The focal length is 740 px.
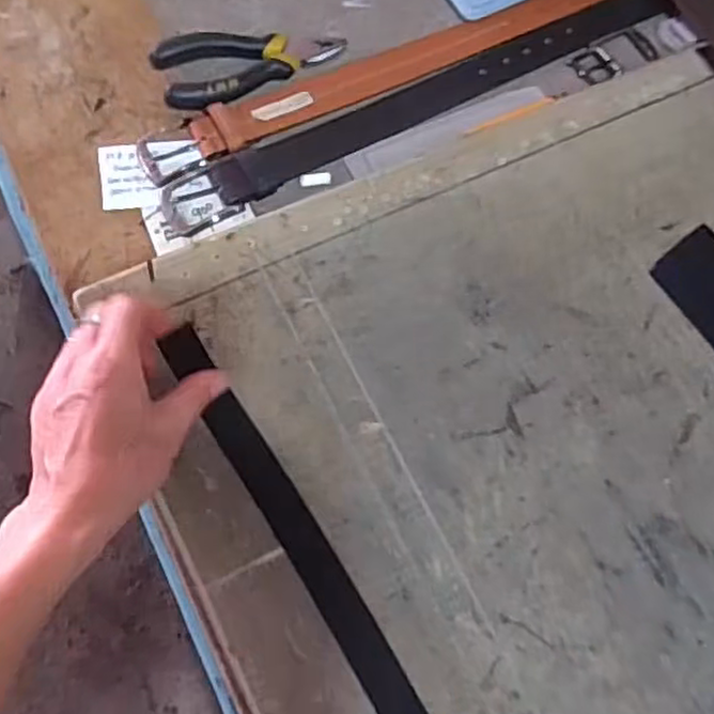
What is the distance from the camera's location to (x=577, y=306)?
0.56 metres

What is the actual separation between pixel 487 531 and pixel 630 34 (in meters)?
0.46

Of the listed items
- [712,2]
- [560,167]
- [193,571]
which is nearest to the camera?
[193,571]

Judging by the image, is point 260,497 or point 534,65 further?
point 534,65

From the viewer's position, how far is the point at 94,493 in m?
0.38

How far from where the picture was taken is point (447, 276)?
539 millimetres

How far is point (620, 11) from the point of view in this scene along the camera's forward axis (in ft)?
2.21

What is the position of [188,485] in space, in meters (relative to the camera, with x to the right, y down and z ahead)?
(-0.105, 0.079, 0.462)

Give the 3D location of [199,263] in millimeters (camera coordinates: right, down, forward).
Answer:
(-110, -66, 505)

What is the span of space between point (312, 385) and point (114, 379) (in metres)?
0.14

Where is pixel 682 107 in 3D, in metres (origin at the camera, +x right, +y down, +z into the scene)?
(0.269, -0.210, 0.631)

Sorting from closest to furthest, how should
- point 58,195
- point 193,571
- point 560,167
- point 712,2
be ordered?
point 193,571 < point 58,195 < point 560,167 < point 712,2

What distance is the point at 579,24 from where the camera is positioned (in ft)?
2.16

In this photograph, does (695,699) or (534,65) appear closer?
(695,699)

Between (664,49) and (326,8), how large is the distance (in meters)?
0.30

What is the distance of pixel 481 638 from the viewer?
476 mm

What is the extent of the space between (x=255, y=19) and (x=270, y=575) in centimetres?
43.8

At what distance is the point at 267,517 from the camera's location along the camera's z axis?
47.0 cm

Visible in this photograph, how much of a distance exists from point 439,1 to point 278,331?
1.146ft

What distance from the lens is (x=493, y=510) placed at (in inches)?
19.69

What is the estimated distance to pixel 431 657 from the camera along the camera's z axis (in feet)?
1.53

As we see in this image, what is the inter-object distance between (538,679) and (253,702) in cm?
16.8

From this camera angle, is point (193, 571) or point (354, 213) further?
point (354, 213)
